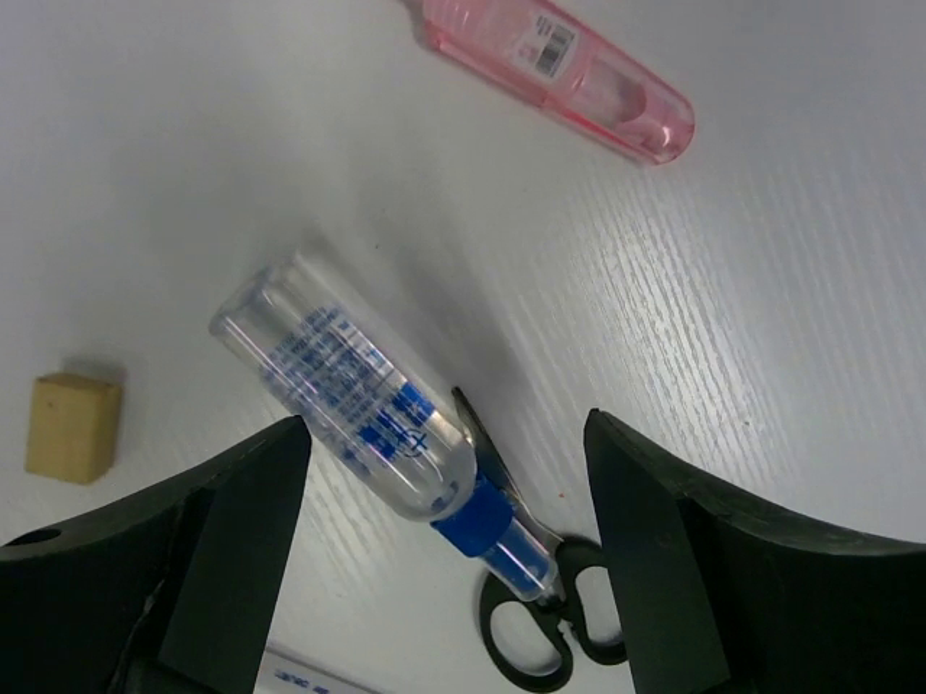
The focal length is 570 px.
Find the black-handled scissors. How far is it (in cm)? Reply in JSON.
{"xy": [550, 622], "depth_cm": 20.3}
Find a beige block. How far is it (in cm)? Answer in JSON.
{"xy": [70, 422], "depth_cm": 18.1}
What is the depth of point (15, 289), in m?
0.185
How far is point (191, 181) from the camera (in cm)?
17.8
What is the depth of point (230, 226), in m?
0.180
